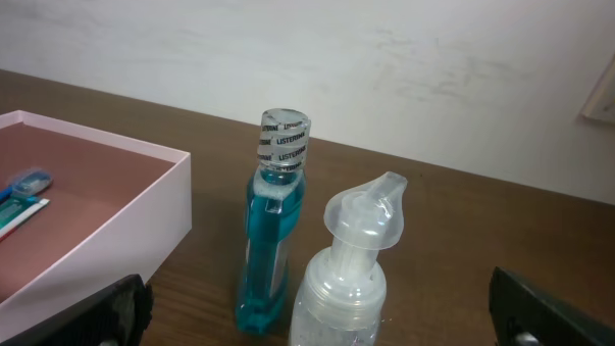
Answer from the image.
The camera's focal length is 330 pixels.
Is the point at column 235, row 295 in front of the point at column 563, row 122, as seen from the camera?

yes

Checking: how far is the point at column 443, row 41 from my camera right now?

~51.2 cm

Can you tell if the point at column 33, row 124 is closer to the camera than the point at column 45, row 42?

yes

